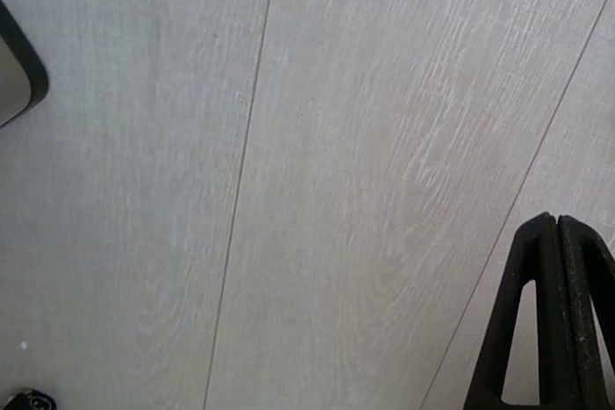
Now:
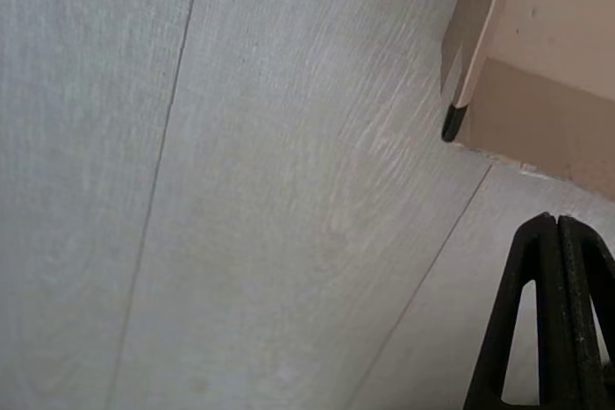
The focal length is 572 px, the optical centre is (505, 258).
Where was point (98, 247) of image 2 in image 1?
[185, 295]
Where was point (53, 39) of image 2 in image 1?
[146, 117]
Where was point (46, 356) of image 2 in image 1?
[142, 402]
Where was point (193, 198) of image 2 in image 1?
[265, 242]
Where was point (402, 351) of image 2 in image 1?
[459, 365]
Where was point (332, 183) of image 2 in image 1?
[384, 213]
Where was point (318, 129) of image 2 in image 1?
[369, 166]
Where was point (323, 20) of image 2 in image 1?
[367, 71]
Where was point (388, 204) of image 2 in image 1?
[435, 226]
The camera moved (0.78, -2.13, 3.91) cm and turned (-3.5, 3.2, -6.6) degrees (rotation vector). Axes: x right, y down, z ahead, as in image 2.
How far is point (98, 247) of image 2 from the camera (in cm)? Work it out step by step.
In image 1: (185, 295)
Lens distortion: small
Corrected for the turn = (185, 295) rotated by (3.5, -3.2, 6.6) degrees = (142, 221)
Disparity in x = 142 - 98 = 44 px
Pixels from centre = 142 - 505 = -363 px
Depth = (focal length * move right - pixels from centre * move ahead) / disparity = (572 * 0.78 - (-363) * 3.91) / 44 = (446.16 - (-1419.33)) / 44 = 1865.49 / 44 = 42.4 cm
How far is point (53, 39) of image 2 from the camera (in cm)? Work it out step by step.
In image 1: (146, 117)
Lens distortion: small
Corrected for the turn = (146, 117) rotated by (3.5, -3.2, 6.6) degrees = (114, 28)
Disparity in x = 114 - 53 = 61 px
Pixels from centre = 114 - 505 = -391 px
Depth = (focal length * move right - pixels from centre * move ahead) / disparity = (572 * 0.78 - (-391) * 3.91) / 61 = (446.16 - (-1528.81)) / 61 = 1974.97 / 61 = 32.4 cm
